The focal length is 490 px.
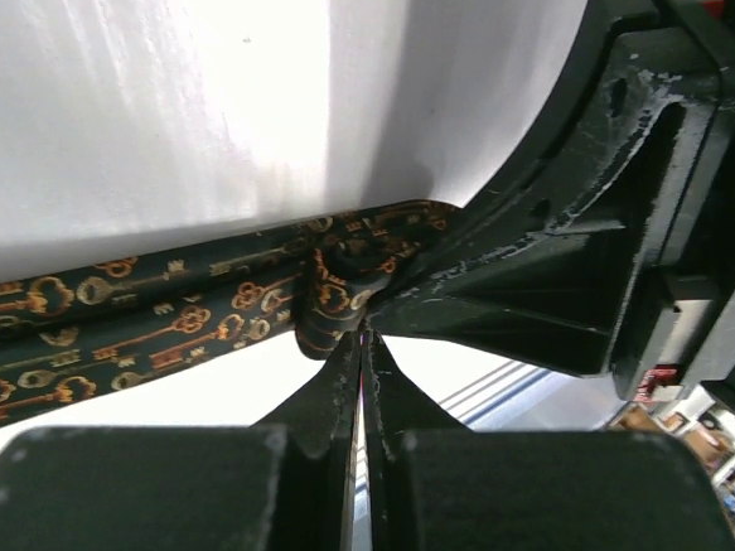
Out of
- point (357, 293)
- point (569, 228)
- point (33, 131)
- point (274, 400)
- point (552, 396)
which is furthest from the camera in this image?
point (552, 396)

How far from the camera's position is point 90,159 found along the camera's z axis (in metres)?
0.104

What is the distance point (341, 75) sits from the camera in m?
0.128

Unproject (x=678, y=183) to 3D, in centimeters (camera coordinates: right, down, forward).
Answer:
(6.4, -1.9, 9.9)

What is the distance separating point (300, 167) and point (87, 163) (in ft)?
0.184

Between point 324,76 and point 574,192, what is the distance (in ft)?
0.227

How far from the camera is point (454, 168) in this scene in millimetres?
184

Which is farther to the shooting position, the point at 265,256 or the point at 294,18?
the point at 265,256

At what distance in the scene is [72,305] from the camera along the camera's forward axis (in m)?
0.120

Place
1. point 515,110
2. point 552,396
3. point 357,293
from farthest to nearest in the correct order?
1. point 552,396
2. point 515,110
3. point 357,293

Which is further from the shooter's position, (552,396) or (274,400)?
(552,396)

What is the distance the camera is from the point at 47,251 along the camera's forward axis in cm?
11.2

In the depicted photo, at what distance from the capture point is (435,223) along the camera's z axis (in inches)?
6.90

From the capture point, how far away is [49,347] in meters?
0.118

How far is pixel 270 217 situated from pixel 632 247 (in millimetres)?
99

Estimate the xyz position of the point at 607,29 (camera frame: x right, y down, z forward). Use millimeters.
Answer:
(51, -52, 102)

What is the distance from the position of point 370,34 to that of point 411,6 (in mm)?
13

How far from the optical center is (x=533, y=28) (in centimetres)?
15.9

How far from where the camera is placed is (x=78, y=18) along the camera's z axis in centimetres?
8.7

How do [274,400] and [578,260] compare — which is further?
[274,400]

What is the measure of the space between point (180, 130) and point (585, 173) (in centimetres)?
9.4

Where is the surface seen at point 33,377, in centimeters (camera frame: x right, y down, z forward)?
(-8.4, 2.6, 11.9)
